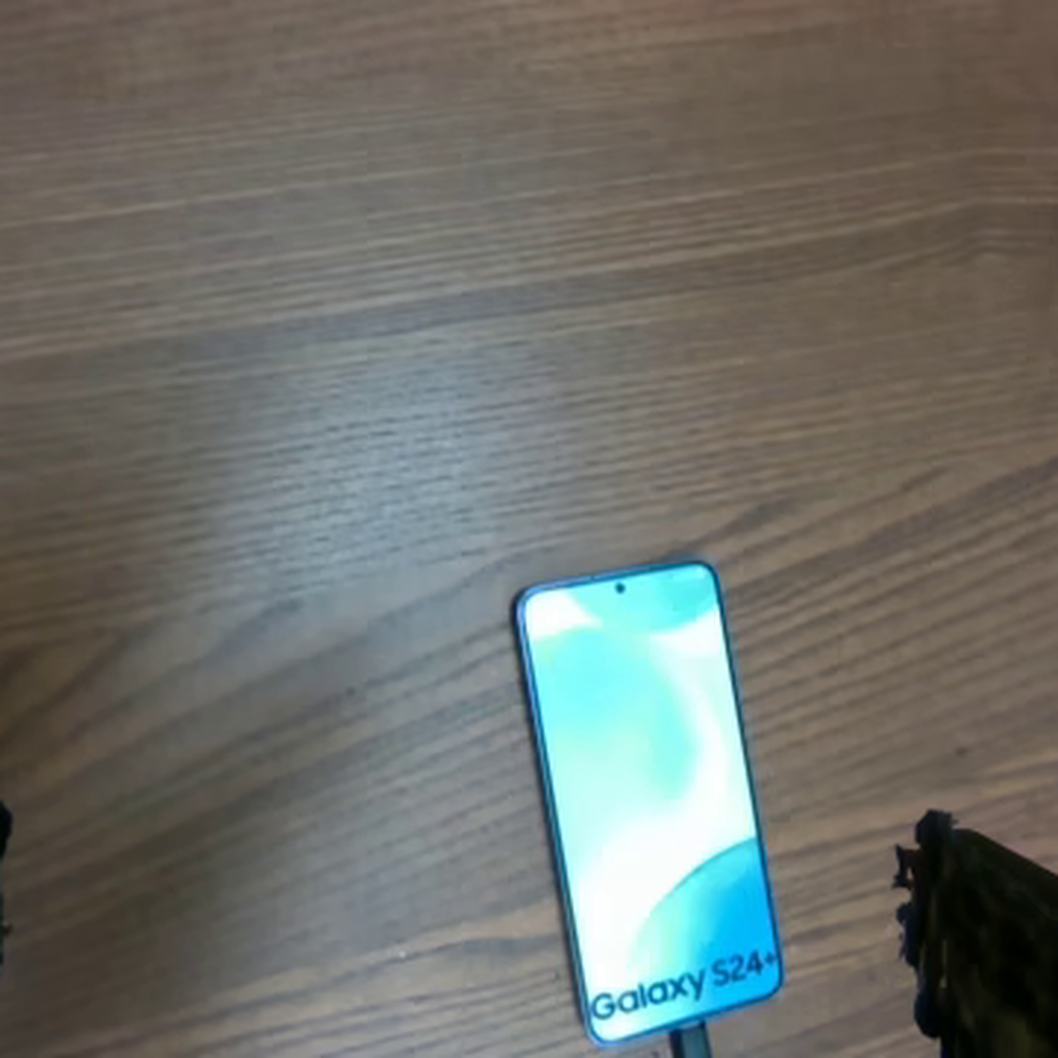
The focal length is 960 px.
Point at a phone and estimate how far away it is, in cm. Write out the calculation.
Pixel: (668, 891)
Edges: (551, 817), (751, 783)
Span in the image = √((751 − 551)² + (817 − 783)²) = 203 px
Actual span ≈ 7.2 cm
Depth = focal length × actual span / span in the image = 960 × 7.2 / 203 = 34.0 cm
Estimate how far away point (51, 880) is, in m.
0.288
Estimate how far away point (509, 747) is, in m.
0.322
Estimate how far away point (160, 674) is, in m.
0.298
